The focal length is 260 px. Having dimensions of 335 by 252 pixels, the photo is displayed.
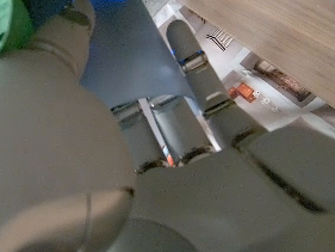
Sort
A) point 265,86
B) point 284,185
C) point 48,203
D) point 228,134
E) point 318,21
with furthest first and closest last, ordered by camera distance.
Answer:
point 265,86 → point 318,21 → point 228,134 → point 284,185 → point 48,203

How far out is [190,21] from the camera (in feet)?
2.645

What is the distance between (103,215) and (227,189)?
0.031 meters

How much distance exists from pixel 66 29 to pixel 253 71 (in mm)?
590

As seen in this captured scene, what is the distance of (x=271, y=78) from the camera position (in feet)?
1.950

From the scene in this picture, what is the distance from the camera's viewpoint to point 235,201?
6.7cm

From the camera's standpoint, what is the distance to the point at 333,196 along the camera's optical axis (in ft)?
0.214

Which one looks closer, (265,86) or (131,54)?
(131,54)

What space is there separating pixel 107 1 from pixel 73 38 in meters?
0.050

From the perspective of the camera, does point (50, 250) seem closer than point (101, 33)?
Yes

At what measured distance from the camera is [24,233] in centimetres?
4.4

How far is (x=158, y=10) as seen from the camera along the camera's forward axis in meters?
0.866

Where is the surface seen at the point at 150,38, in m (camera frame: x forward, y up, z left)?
(0.122, 0.037, 0.008)

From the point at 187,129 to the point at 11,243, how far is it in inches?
3.31

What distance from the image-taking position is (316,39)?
1.199ft

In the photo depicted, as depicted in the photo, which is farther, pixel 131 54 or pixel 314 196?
pixel 131 54

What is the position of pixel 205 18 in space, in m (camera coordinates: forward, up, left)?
(0.695, 0.252, -0.091)

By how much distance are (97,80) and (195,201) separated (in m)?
0.060

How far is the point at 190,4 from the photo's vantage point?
28.54 inches

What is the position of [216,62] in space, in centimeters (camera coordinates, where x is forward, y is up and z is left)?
(68.5, 14.4, -11.2)

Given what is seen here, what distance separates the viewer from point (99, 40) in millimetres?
111

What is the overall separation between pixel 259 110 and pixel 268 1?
237 millimetres

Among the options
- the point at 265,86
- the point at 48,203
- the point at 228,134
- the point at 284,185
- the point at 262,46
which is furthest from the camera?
the point at 265,86
